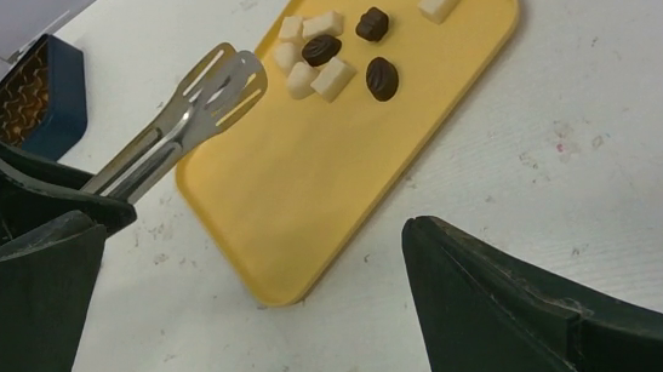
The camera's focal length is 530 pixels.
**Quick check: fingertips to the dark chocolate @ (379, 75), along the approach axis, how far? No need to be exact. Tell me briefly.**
9 in from the fingertips.

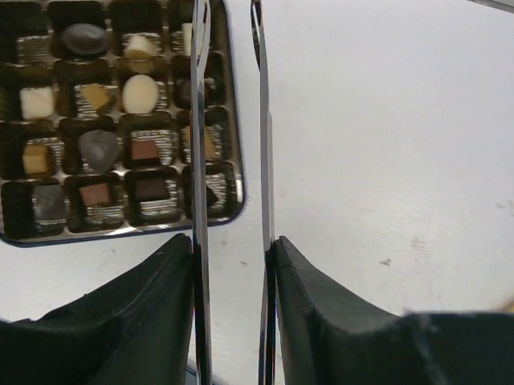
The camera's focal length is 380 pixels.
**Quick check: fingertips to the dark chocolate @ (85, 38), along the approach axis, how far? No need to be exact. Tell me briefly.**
8 in from the fingertips.

